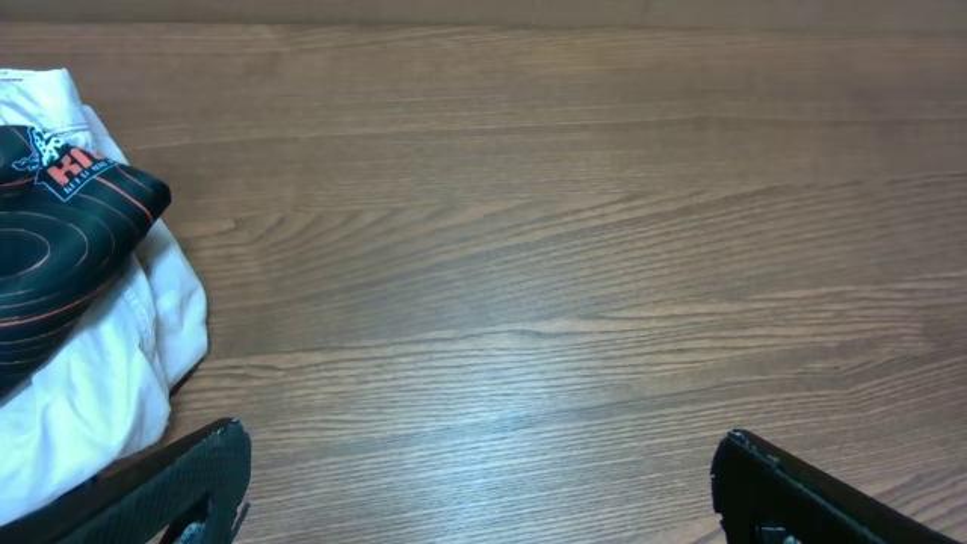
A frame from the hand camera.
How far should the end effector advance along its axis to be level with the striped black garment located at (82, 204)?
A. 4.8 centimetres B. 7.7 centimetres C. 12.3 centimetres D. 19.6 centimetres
D

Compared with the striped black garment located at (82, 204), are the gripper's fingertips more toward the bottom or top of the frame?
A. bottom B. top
A

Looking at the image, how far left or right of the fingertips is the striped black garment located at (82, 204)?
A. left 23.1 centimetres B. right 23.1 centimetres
A

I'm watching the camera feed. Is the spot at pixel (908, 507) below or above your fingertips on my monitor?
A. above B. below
B

